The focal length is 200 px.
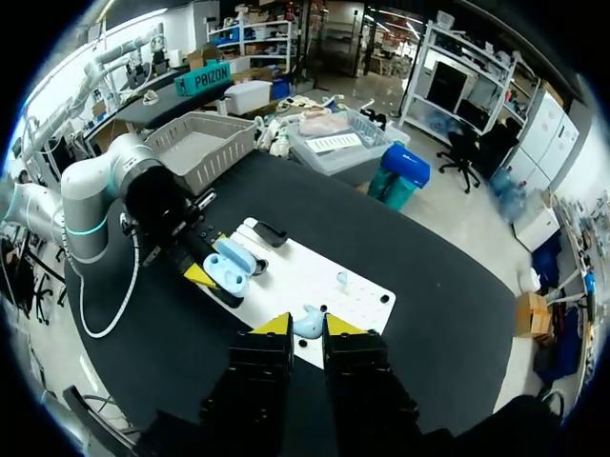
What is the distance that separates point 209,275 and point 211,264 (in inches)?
0.47

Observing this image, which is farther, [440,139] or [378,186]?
[440,139]

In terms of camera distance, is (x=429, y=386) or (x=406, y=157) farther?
(x=406, y=157)

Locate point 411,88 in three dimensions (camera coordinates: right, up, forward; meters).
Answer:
(1.405, 2.086, 1.916)

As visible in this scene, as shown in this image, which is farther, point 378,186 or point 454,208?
point 454,208

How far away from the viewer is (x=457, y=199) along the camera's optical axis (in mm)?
1624

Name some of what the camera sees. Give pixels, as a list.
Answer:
- light blue earbud [307, 323]

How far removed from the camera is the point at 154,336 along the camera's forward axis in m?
0.237

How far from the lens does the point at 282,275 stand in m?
0.312

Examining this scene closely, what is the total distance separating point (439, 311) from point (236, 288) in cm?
34.1

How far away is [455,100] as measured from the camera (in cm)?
158.1

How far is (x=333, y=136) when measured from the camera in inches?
29.03

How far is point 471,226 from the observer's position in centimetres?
145.4

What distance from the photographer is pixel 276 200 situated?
0.404 m

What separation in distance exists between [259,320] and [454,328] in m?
0.347

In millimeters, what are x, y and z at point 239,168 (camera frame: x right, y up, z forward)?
(-172, 177, 456)

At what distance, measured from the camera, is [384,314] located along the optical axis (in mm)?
286

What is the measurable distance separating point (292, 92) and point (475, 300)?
3510 millimetres
